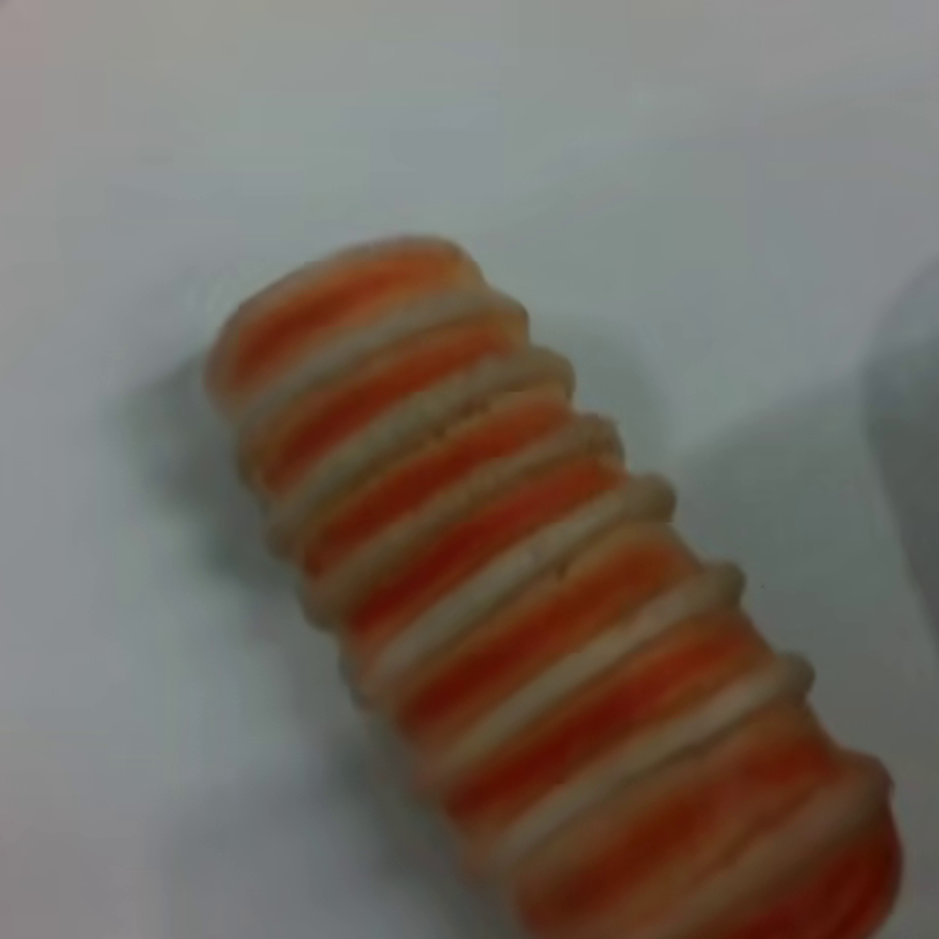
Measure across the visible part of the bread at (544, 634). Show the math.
Real span ≈ 5.6 cm
Opposite edges: (394, 741), (681, 538)
Apparent span = √((681 - 394)² + (741 - 538)²) = 352 px
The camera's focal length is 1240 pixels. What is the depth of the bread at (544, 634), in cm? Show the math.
Depth = focal length · real span / apparent span = 1240 · 5.6 / 352 = 19.7 cm
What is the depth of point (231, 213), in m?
0.256
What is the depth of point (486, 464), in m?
0.200
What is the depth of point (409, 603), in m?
0.197
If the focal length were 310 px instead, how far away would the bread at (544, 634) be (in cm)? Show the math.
Depth = focal length · real span / apparent span = 310 · 5.6 / 352 = 4.9 cm
